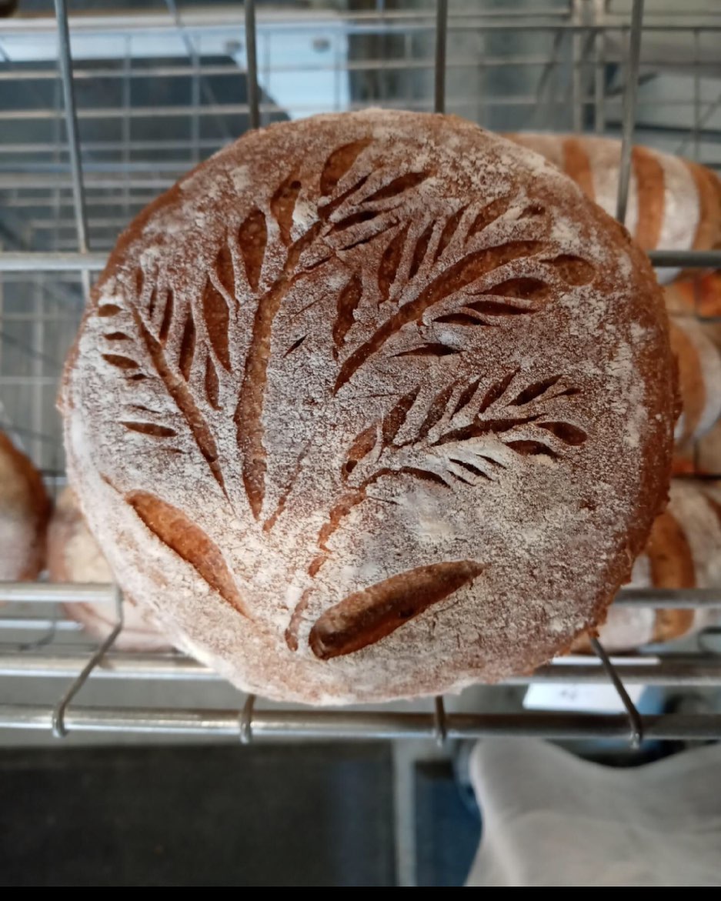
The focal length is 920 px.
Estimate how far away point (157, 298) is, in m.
0.37
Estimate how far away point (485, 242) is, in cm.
36.4
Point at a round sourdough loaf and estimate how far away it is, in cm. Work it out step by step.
Position in the image: (372, 407)
Edge pixels: (70, 457), (669, 362)
Apparent size = sqrt((669 - 70)^2 + (457 - 362)^2) = 606 px
Actual size ≈ 24.0 cm
Depth = focal length * actual size / apparent size = 920 * 24.0 / 606 = 36.4 cm
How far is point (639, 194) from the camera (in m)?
0.50
